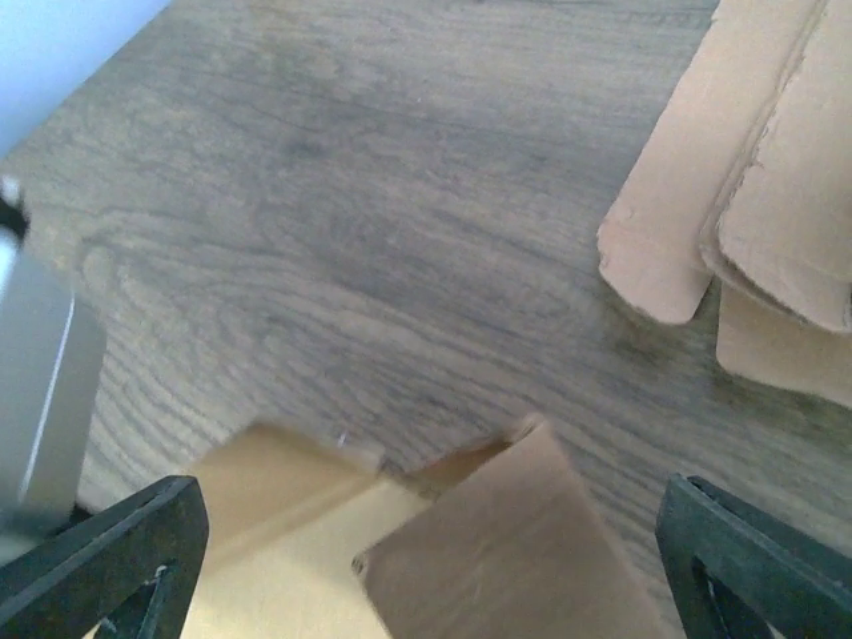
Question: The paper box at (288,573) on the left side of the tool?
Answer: Yes

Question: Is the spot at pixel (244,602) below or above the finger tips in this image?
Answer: Below

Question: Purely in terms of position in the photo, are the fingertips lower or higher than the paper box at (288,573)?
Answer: Higher

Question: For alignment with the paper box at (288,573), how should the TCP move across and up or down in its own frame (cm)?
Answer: left: 4.6, down: 7.5

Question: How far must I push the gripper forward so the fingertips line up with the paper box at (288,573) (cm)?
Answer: 4.5

